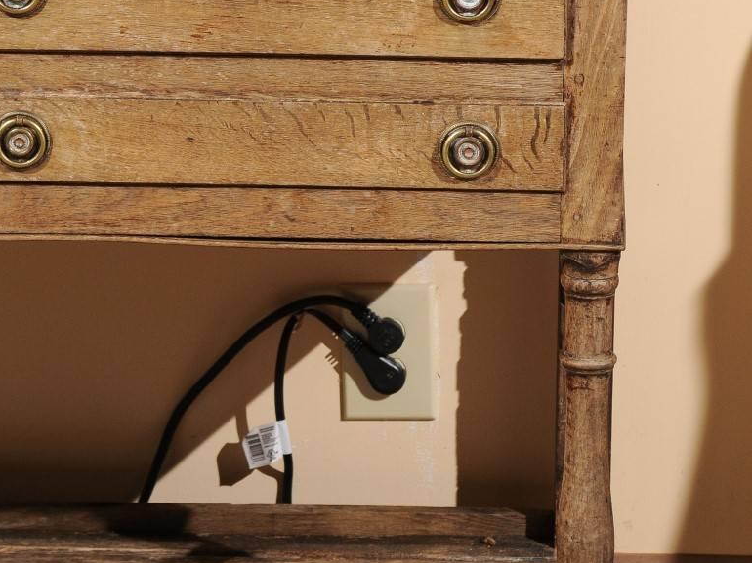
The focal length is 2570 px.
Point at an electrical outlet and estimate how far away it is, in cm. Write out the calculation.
Location: (410, 355)
Opposite edges: (385, 420), (413, 281)
Apparent span = sqrt((413 - 385)^2 + (420 - 281)^2) = 142 px
Actual span: about 12.4 cm
Depth = focal length * actual span / apparent span = 2570 * 12.4 / 142 = 224.4 cm
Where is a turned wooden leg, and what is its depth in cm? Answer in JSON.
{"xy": [583, 542], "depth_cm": 188.6}
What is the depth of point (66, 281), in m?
2.274
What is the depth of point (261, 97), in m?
1.843
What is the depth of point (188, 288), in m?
2.266
